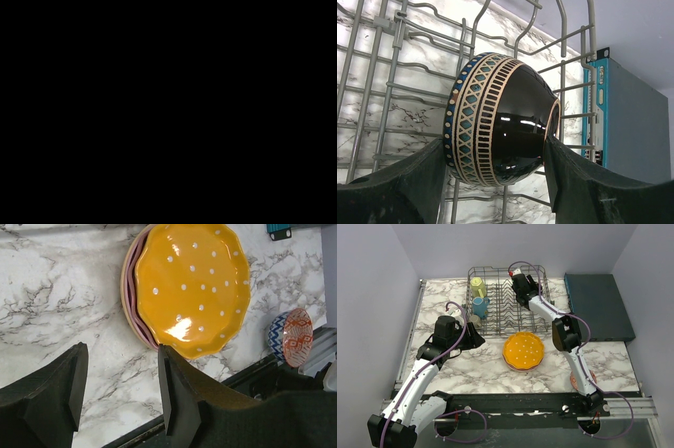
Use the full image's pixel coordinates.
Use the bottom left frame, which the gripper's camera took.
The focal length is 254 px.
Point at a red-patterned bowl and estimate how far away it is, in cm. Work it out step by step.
Pixel: (299, 335)
Opposite edges: (290, 311), (290, 365)
Span in the image = 365 - 311 = 54 px
True span: about 10.6 cm
Distance = focal length * true span / span in the image = 254 * 10.6 / 54 = 49.9 cm
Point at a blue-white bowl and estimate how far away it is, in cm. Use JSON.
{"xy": [278, 344], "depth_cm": 48.7}
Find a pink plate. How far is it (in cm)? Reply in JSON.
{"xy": [131, 290], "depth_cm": 30.6}
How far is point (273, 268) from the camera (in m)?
0.542
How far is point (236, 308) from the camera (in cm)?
38.5
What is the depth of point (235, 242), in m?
0.366
